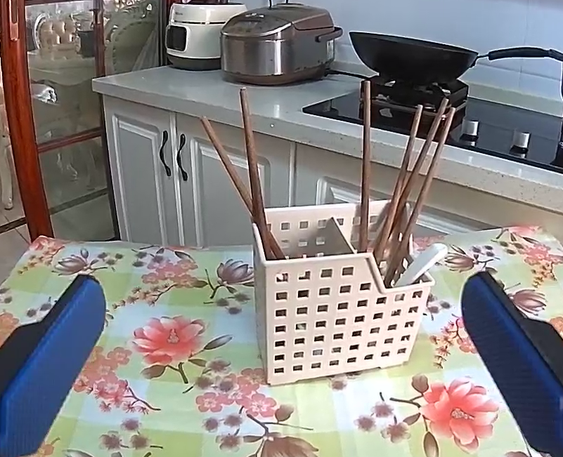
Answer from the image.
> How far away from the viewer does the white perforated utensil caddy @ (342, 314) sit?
Roughly 35.7 cm.
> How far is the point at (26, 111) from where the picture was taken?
Roughly 119.1 cm.
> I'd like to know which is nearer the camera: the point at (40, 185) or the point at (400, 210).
The point at (400, 210) is nearer the lens.
